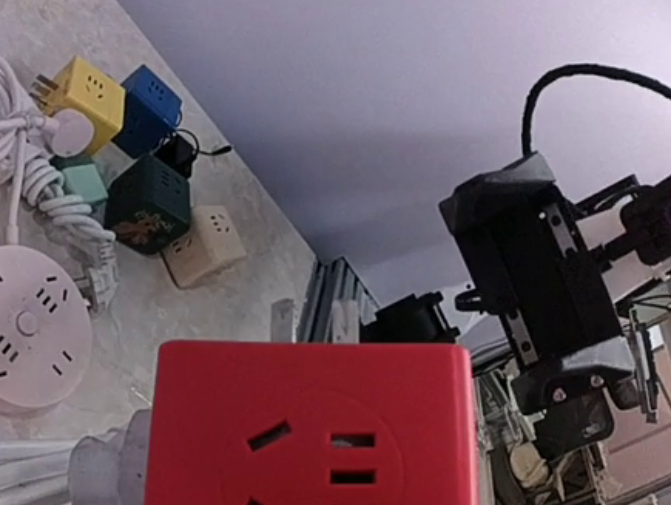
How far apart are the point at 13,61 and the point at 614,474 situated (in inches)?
164.44

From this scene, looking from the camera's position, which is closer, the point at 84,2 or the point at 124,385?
the point at 124,385

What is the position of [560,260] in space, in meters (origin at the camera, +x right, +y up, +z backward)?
(0.122, -0.003, -0.278)

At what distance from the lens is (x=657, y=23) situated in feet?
2.09

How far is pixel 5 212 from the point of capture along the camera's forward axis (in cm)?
34.3

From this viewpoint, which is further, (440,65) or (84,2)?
(440,65)

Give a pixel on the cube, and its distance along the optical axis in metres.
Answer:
(313,496), 0.082 metres

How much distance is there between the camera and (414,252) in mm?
853

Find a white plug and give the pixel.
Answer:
[105,473]

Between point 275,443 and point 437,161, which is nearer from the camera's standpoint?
point 275,443

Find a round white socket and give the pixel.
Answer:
(13, 331)

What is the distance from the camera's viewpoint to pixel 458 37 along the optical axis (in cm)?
69.2

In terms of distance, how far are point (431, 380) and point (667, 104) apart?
0.80m

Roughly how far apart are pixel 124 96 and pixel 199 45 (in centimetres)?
33.3

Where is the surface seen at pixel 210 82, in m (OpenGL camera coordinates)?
(-0.180, 0.250, -0.760)

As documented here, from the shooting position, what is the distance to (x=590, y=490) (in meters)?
3.08

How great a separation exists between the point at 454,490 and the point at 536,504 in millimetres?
3302

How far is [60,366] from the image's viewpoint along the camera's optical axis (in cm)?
29.7

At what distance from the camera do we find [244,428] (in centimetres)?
8.6

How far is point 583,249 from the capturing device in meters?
0.28
